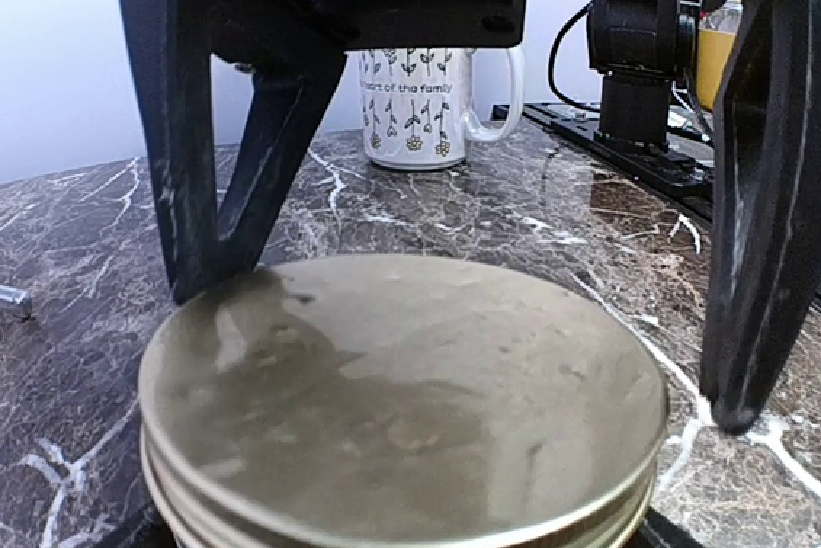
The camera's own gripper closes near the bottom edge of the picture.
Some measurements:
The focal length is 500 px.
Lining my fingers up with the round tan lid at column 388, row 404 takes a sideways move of 0.1 cm to the left.
